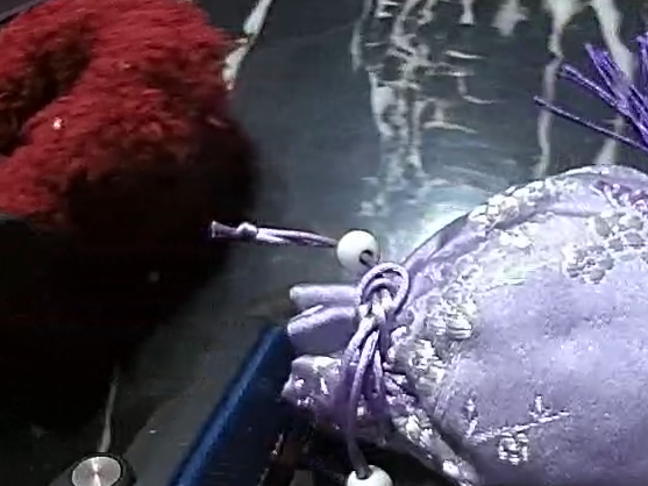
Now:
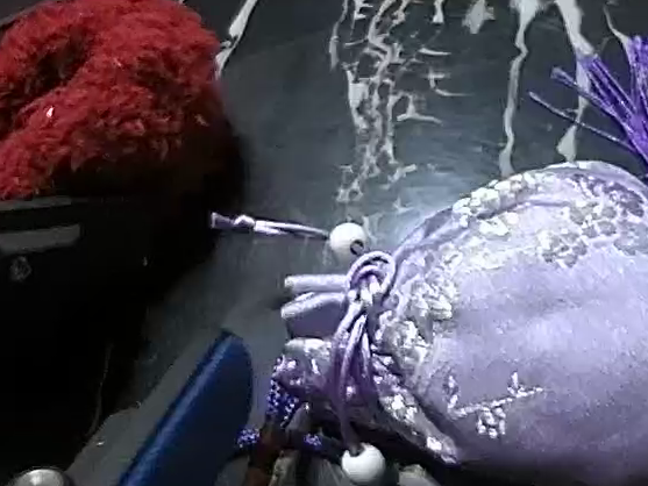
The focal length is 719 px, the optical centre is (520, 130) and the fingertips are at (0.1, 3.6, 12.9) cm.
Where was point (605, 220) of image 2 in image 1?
[633, 232]
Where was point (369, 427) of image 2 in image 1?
[379, 447]
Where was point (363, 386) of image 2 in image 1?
[375, 406]
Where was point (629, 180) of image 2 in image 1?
out of view
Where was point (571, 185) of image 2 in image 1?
[595, 193]
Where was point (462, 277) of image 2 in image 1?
[482, 293]
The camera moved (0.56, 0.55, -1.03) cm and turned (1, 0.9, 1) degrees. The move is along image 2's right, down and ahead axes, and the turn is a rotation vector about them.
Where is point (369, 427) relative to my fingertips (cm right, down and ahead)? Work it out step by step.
Match in image 1: (379, 447)
Lens distortion: too large to triangulate
Estimated depth ≈ 12.2 cm
Right of the camera ≈ -2.8 cm
Down from the camera ≈ 5.5 cm
From the fingertips = (right, down, depth) − fingertips = (-2.8, 5.5, 12.2) − (0.1, 3.6, 12.9) = (-2.9, 1.9, -0.7) cm
Is that point where the fingertips would close? maybe
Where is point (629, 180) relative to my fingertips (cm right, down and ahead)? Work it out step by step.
Match in image 1: out of view, so can't triangulate
Estimated depth ≈ 13.0 cm
Right of the camera = (x − centre x) × depth ÷ focal length = (629 − 520) × 13.0 ÷ 719 = 2.0 cm
Down from the camera = (y − centre y) × depth ÷ focal length = (180 − 130) × 13.0 ÷ 719 = 0.9 cm
From the fingertips = (right, down, depth) − fingertips = (2.0, 0.9, 13.0) − (0.1, 3.6, 12.9) = (1.9, -2.7, 0.1) cm
Is that point where the fingertips would close? no
